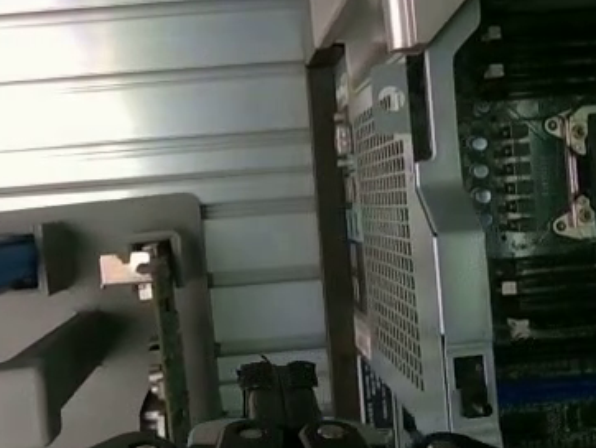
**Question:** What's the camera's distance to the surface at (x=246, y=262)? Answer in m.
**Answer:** about 0.374 m

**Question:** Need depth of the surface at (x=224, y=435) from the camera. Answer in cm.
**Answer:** about 10.9 cm

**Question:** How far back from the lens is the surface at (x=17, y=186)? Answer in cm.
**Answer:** about 36.1 cm

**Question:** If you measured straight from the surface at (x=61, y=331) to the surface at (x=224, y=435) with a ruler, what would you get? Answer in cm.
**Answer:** about 21.7 cm

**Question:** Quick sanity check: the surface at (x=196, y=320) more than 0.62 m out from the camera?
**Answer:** no

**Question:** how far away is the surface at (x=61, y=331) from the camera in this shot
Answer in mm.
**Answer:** about 301 mm

